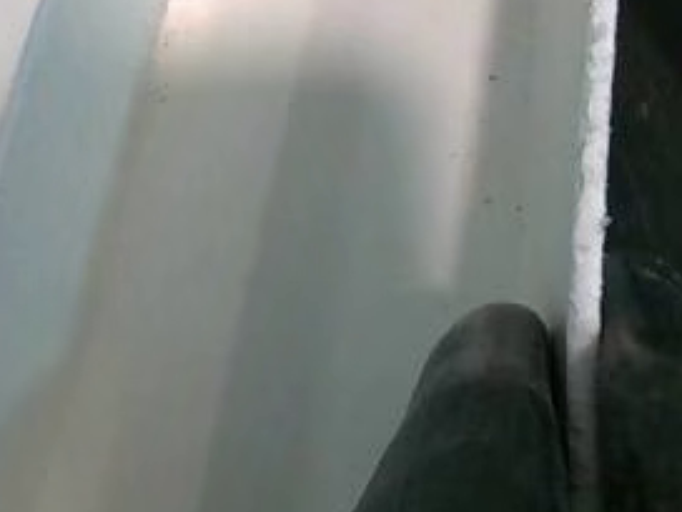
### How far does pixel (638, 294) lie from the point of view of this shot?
7.9cm.

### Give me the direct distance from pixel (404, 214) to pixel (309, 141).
2.1cm.

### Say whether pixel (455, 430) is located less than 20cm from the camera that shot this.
Yes.

